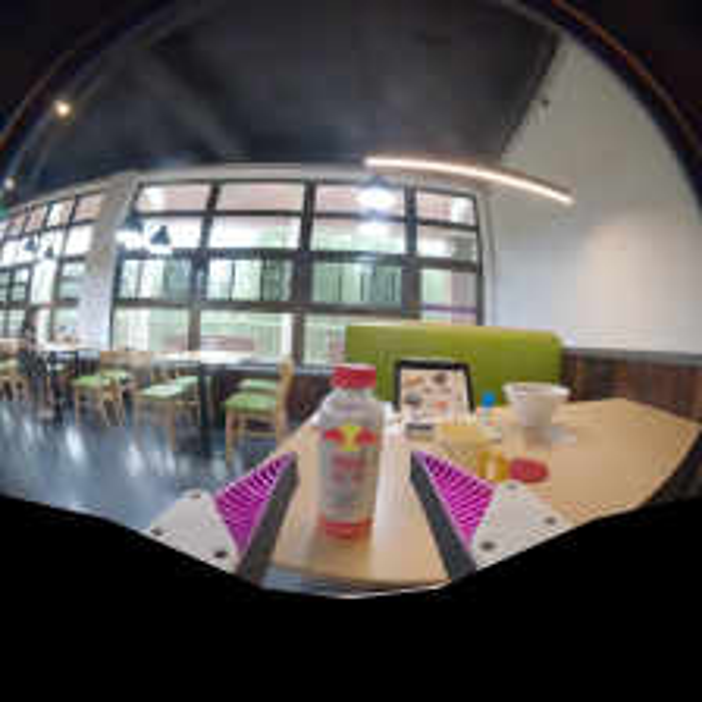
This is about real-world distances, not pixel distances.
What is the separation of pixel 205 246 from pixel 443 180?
3162 millimetres

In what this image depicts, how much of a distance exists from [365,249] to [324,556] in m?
3.365

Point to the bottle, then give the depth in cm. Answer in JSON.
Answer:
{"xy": [349, 459], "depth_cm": 24.4}

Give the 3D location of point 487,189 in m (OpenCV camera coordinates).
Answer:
(1.769, -2.102, 2.814)

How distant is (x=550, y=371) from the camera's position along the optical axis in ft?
4.404

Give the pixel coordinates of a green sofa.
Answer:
[449,355]

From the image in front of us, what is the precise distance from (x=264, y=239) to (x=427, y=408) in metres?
3.082

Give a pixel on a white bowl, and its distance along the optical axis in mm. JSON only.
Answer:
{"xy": [534, 405], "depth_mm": 577}

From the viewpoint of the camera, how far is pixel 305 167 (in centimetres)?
279.5

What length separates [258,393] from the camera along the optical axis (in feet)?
8.304

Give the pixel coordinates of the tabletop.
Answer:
[612,471]

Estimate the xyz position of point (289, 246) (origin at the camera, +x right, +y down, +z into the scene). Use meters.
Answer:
(-0.781, -1.285, 3.176)

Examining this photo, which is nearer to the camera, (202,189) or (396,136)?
(396,136)

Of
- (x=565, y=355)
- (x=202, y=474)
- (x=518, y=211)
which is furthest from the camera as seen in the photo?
(x=518, y=211)

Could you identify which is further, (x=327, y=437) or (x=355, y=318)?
(x=355, y=318)

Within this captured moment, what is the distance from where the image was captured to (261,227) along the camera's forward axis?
10.151ft

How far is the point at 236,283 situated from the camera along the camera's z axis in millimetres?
3136

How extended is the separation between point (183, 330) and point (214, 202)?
1.723 meters

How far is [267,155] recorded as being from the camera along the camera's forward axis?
275.8 centimetres

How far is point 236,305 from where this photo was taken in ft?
10.353

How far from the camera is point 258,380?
2.812 m
